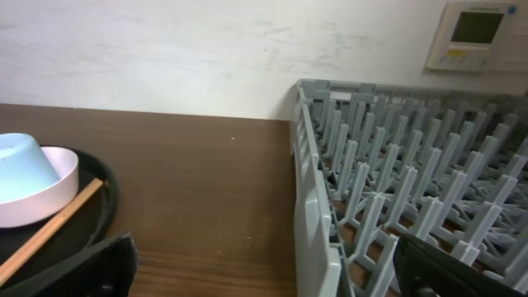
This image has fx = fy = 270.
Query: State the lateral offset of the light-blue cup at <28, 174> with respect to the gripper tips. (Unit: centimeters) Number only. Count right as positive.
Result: -26.6
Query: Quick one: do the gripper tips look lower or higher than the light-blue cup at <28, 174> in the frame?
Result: Lower
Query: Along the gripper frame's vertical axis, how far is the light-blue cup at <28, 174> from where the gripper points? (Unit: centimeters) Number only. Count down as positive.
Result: 8.2
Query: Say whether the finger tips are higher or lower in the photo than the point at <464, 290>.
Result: Higher
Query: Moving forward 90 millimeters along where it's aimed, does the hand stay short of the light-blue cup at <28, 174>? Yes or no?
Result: Yes
